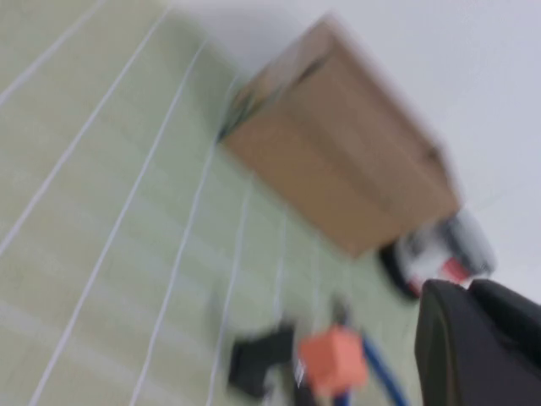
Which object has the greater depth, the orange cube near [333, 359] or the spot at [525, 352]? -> Probably the orange cube near [333, 359].
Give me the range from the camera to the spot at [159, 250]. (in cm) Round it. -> 35 centimeters from the camera.
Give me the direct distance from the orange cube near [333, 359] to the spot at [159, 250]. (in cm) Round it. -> It's about 16 centimeters.
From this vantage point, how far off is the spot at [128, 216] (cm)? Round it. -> 34 centimeters or so.
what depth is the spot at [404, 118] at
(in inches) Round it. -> Estimated at 22 inches.
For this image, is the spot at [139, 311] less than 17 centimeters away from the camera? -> No
